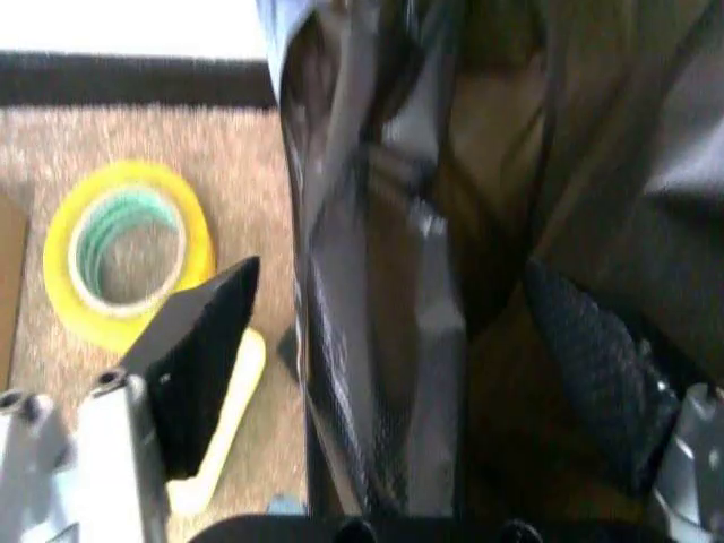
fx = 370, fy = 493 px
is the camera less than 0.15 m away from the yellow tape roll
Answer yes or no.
no
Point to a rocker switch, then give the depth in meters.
I don't see a rocker switch.
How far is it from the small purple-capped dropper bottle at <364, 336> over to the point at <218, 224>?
I can't spot any small purple-capped dropper bottle.
